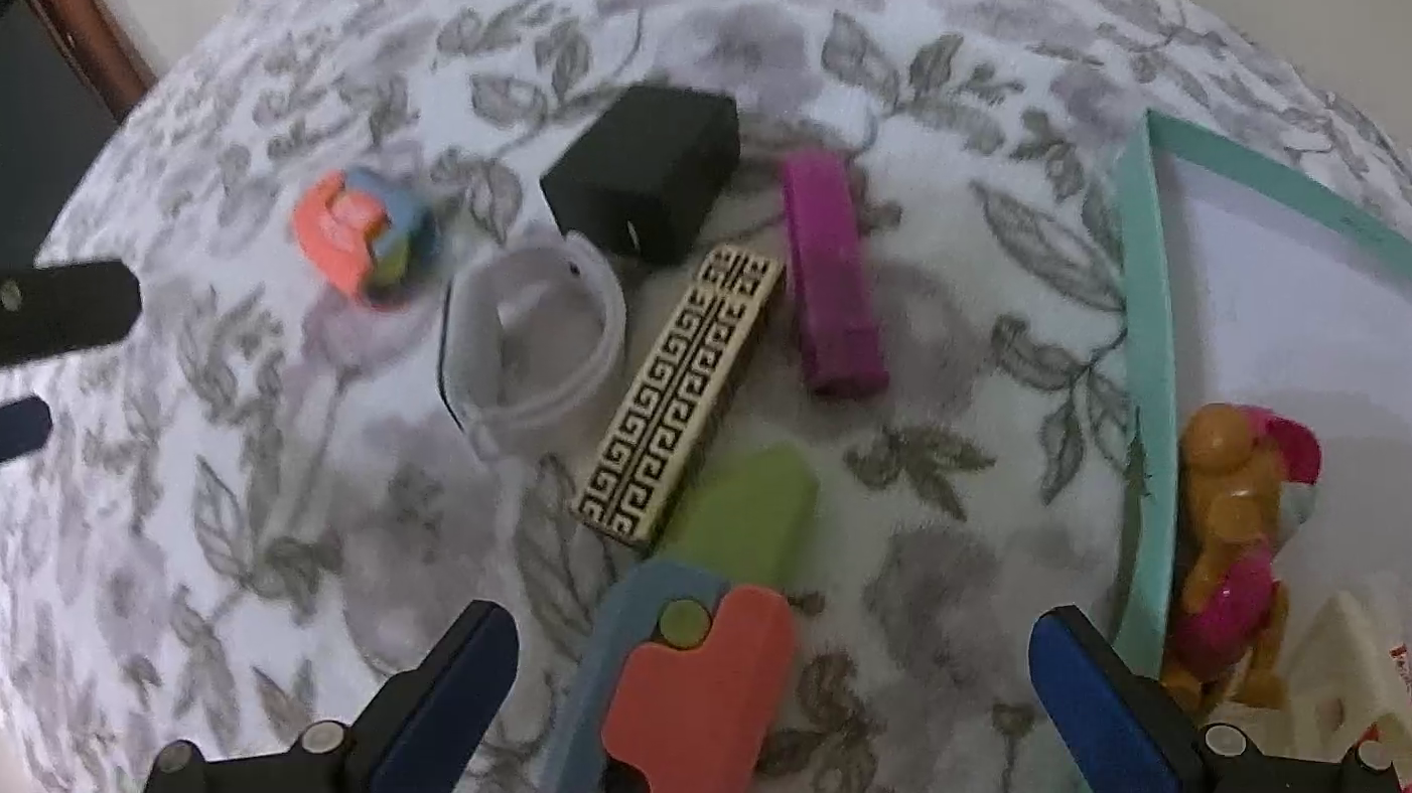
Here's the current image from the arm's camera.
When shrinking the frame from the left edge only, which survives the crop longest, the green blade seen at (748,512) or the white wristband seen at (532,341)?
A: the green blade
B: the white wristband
A
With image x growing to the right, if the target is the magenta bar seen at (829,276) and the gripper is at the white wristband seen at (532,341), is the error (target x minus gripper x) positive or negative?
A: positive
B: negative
A
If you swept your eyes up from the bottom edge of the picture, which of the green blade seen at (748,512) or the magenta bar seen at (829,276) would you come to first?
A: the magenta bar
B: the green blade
B
